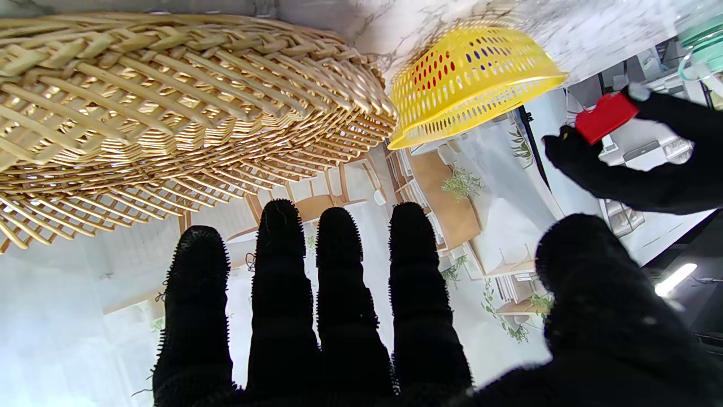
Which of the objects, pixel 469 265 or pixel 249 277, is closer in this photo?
pixel 249 277

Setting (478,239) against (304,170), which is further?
(478,239)

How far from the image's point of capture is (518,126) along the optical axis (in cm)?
120.6

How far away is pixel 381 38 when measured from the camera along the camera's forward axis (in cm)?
25.0

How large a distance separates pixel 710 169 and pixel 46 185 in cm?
49.2

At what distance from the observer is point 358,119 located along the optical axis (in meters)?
0.283

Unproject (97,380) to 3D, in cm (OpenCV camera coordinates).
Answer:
(-41.2, 27.8, 48.8)

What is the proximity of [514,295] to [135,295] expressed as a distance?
1.098m

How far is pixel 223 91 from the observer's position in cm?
13.5

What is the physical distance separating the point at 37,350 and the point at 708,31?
1.296m

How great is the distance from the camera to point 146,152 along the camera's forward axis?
275mm

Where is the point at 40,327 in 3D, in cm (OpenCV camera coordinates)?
(-49.6, 19.0, 47.8)

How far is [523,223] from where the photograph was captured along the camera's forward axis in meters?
1.086

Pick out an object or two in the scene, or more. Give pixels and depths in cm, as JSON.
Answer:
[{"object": "red block", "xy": [605, 117], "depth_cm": 23.0}]

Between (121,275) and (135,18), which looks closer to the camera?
(135,18)

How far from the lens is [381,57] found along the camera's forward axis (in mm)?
282

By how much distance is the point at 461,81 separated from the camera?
256 mm

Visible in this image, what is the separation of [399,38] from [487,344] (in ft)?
3.281
